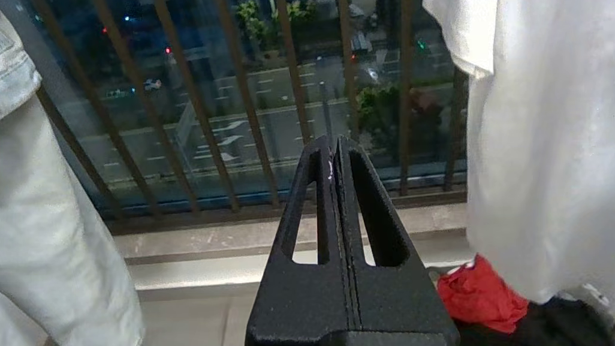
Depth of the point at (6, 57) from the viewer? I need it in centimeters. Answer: 51.5 centimeters.
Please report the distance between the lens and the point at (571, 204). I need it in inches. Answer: 18.9 inches.
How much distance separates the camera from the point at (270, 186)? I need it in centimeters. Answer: 114.9 centimeters.
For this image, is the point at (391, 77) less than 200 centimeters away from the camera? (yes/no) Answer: Yes.
